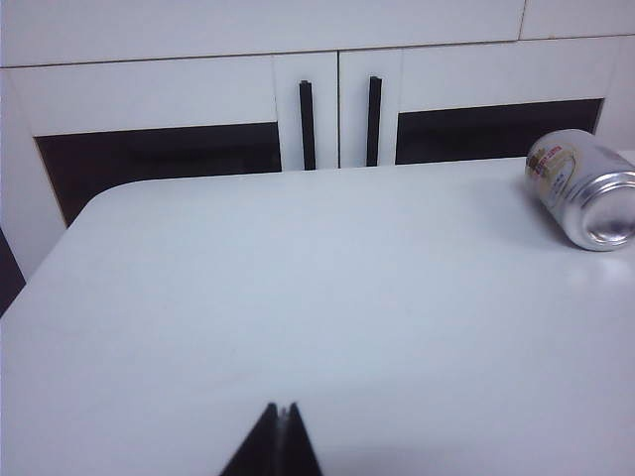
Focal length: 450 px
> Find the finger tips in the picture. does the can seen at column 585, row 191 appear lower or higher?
Higher.
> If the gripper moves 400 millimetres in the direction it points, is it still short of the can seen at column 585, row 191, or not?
No.
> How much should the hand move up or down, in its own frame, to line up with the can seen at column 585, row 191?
48 millimetres down.
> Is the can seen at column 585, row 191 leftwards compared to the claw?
No.
